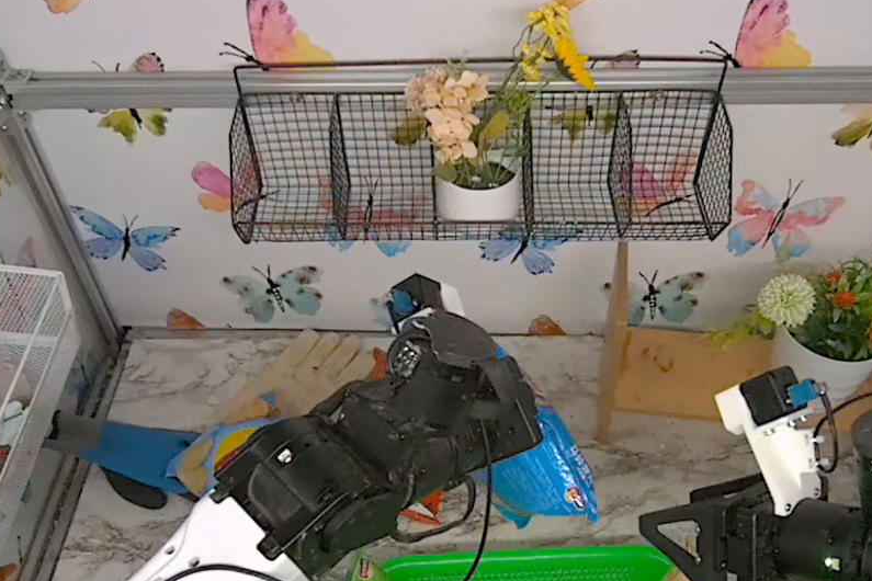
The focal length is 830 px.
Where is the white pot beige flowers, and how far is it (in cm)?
(471, 184), 93.3 cm
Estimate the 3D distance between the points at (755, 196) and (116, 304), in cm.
91.9
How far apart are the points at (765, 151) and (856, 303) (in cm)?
23.9
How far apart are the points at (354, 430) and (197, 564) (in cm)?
11.7
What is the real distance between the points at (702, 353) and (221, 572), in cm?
81.3
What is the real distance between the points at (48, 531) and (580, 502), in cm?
75.0
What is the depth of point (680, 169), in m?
1.023
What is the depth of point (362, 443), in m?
0.487
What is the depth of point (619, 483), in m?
1.088
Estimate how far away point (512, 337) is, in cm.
123.4
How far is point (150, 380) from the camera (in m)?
1.185
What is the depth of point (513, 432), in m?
0.579
